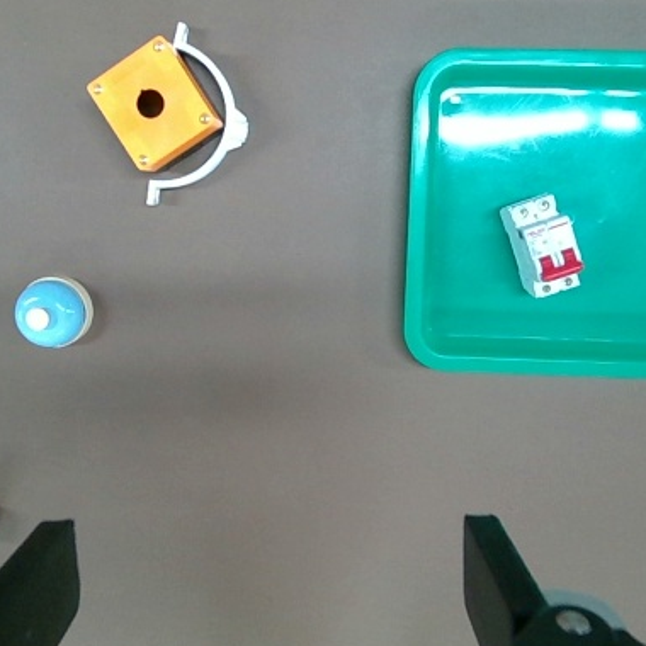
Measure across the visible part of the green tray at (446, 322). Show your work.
Real size ≈ 26.4 cm
Opposite edges: (616, 376), (627, 51)
Apparent size = √((627 - 616)² + (376 - 51)²) = 325 px
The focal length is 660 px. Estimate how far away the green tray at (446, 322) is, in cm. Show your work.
Distance from the camera = focal length × real size / apparent size = 660 × 26.4 / 325 = 53.6 cm
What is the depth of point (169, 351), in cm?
59.8
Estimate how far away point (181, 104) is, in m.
0.501
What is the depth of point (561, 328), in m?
0.573
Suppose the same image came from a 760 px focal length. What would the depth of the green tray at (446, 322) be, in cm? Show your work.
Distance from the camera = focal length × real size / apparent size = 760 × 26.4 / 325 = 61.7 cm
